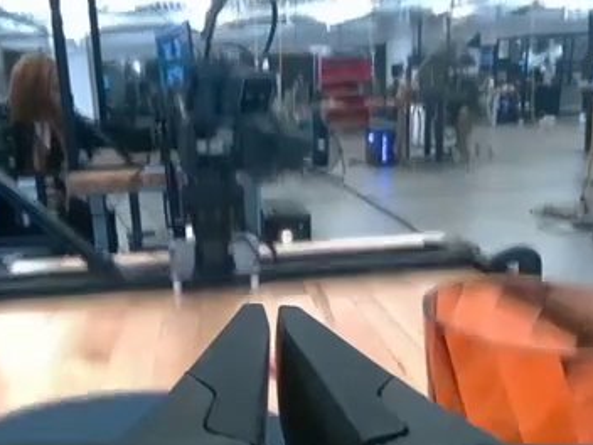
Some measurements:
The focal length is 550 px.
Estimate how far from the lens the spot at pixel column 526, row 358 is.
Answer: 0.22 metres.
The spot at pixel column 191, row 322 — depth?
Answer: 0.63 metres.
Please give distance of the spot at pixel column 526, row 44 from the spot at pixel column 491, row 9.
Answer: 0.46 metres.
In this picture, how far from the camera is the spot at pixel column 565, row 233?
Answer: 4.23 metres.
